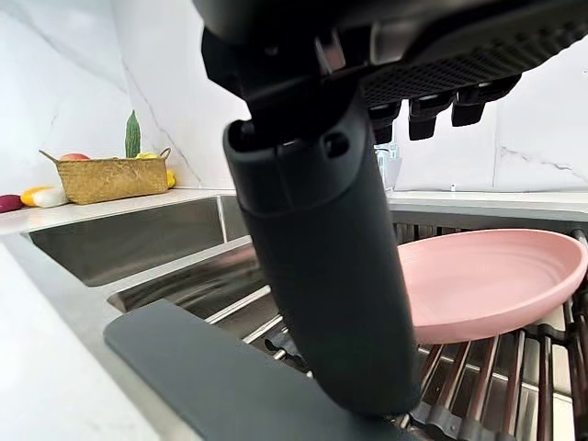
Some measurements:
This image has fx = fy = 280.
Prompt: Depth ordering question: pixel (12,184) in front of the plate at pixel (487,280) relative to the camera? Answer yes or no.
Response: No.

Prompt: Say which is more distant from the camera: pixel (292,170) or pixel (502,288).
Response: pixel (502,288)

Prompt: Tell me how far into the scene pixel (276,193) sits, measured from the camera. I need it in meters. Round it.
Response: The camera is 0.05 metres from pixel (276,193).

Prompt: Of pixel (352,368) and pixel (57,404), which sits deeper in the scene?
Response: Pixel (57,404), it's more distant.

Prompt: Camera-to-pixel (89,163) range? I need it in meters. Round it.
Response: The depth is 0.71 metres.

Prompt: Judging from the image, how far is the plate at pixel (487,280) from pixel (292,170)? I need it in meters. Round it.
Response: approx 0.28 metres

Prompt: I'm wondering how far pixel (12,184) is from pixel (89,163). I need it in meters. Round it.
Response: I'd say 0.34 metres.

